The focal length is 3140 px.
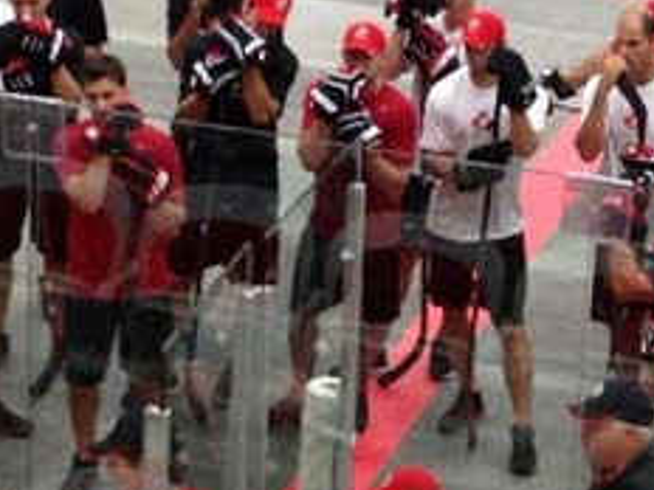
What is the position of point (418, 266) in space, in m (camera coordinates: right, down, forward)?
(0.28, 0.07, 9.70)

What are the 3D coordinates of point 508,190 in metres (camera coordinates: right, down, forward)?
(0.56, -0.17, 9.76)

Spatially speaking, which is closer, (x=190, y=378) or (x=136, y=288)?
(x=190, y=378)

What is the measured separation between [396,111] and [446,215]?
6.52 ft

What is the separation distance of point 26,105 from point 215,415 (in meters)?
3.32

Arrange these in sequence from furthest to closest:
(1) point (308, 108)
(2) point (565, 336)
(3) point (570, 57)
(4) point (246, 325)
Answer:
1. (3) point (570, 57)
2. (1) point (308, 108)
3. (2) point (565, 336)
4. (4) point (246, 325)

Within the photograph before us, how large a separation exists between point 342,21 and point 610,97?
209 inches

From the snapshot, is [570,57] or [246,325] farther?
[570,57]

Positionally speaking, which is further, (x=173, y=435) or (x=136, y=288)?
(x=136, y=288)

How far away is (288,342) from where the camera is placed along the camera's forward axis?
8.15 metres

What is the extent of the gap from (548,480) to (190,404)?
85.4 inches

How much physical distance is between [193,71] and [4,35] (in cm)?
80

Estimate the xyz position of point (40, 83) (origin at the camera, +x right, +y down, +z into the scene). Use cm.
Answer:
(-115, -65, 1261)

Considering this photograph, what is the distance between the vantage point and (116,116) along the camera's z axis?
34.8 feet

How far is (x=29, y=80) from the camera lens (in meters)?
12.6

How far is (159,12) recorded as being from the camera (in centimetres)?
1746

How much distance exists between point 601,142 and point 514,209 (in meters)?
2.66

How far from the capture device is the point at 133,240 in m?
10.6

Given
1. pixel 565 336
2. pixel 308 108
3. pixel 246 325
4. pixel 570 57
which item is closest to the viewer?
pixel 246 325

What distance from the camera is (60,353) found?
10.3 meters

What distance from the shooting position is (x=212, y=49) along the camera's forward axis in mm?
12296

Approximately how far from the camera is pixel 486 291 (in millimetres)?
9885

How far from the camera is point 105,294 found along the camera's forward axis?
10.4 metres
